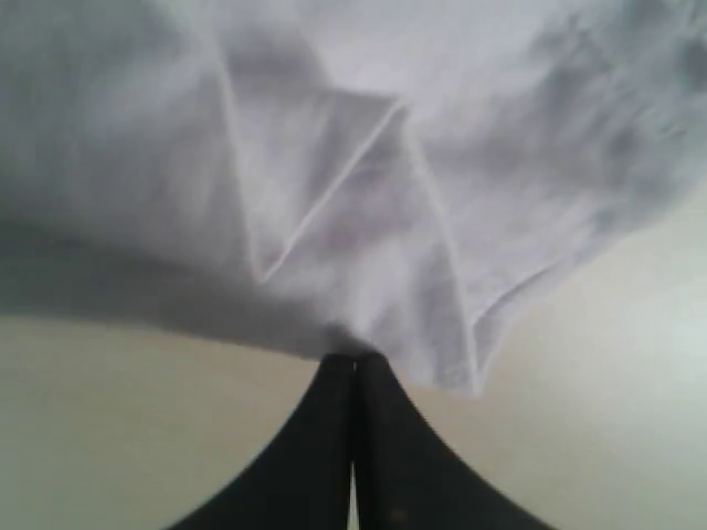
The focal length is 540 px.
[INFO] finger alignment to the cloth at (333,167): 0.4 cm to the left and 4.5 cm up
